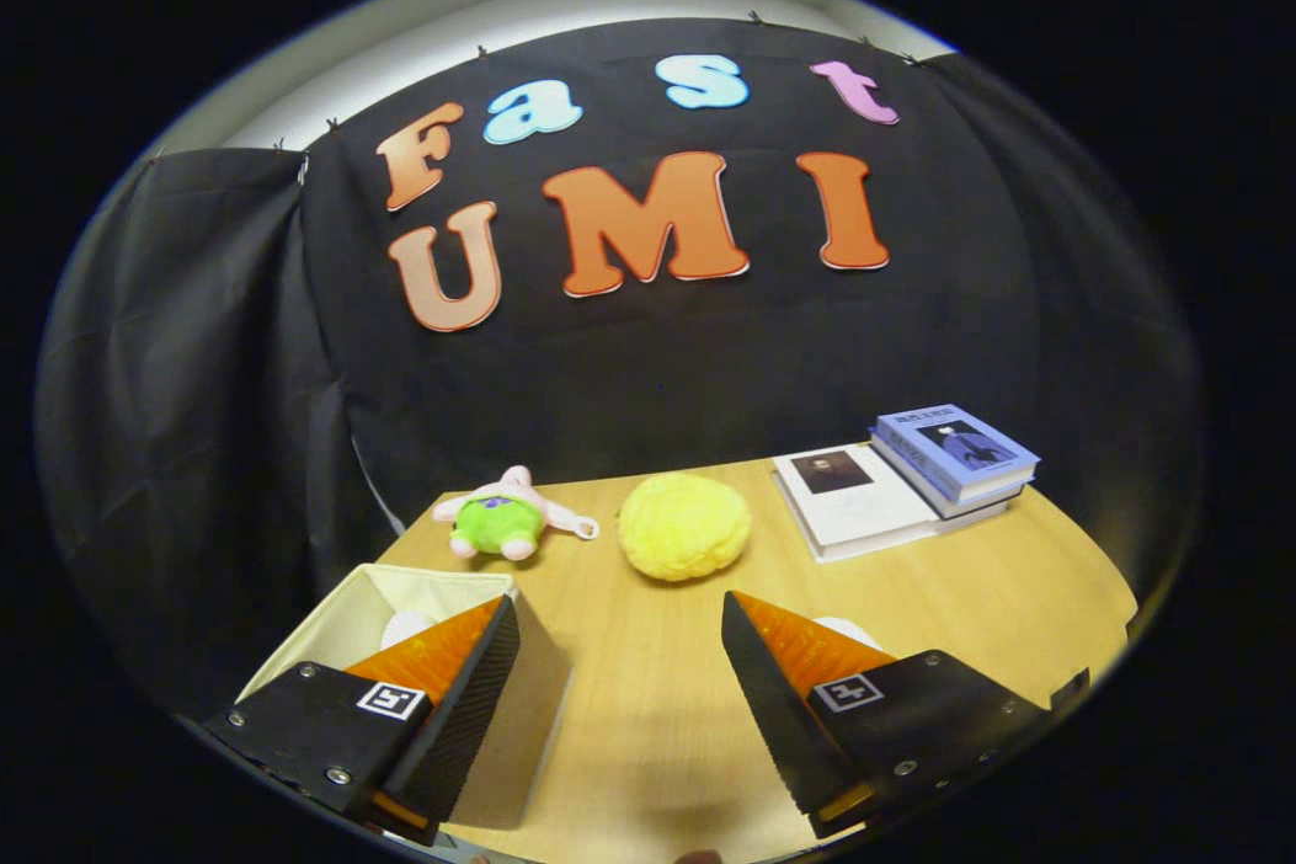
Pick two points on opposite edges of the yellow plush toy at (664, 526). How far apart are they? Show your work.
Physical size ≈ 15.6 cm
Edge pixels: (618, 526), (750, 526)
Size in the image = 750 - 618 = 132 px
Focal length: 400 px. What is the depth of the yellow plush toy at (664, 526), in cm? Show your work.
Distance from the camera = focal length × physical size / size in the image = 400 × 15.6 / 132 = 47.3 cm
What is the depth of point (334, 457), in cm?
90.4
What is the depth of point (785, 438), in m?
0.795
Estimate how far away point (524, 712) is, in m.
0.240
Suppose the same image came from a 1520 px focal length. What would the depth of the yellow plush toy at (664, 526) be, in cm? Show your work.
Distance from the camera = focal length × physical size / size in the image = 1520 × 15.6 / 132 = 179.6 cm
